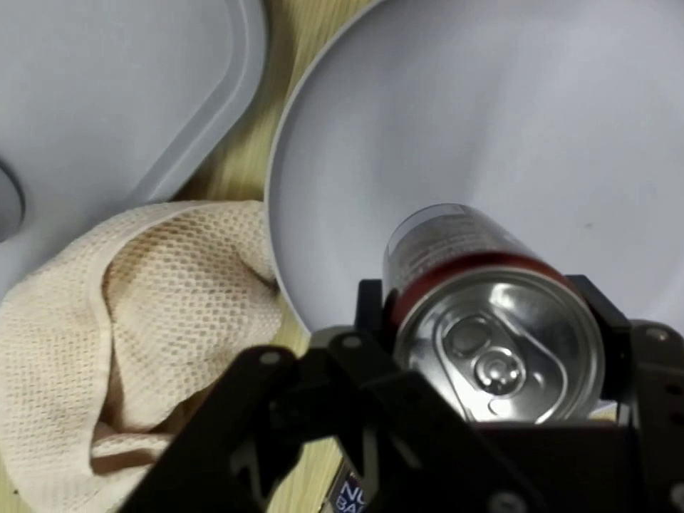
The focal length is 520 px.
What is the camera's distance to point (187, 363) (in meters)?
0.286

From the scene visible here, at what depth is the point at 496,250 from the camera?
0.450 feet

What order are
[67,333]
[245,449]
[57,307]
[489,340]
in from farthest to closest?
[67,333] → [57,307] → [489,340] → [245,449]

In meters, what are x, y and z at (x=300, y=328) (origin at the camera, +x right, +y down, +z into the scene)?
(-0.026, 0.045, 0.331)

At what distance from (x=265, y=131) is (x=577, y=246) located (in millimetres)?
183

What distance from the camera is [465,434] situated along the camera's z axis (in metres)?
0.081

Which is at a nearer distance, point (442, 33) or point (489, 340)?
point (489, 340)

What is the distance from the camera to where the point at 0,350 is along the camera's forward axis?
1.053ft

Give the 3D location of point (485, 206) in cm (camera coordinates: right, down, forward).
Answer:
(7.9, -2.7, 28.0)

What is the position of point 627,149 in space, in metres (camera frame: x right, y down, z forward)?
(0.147, -0.055, 0.258)

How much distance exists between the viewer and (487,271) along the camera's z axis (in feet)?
0.430

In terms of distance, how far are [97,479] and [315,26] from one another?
28.4 centimetres

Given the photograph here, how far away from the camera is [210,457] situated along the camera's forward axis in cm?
8.9

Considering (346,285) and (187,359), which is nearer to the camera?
(187,359)

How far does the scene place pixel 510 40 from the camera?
0.801 ft

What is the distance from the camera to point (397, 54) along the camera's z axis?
0.824 ft

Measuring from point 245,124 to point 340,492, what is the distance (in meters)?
0.253

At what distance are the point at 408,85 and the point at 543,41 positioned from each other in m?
0.067

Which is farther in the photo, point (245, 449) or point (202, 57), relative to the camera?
point (202, 57)

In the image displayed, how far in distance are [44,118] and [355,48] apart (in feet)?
0.567

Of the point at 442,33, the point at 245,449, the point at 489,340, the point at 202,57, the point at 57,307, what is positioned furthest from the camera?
the point at 57,307

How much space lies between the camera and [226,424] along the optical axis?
97 mm

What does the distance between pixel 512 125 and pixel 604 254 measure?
0.091 metres
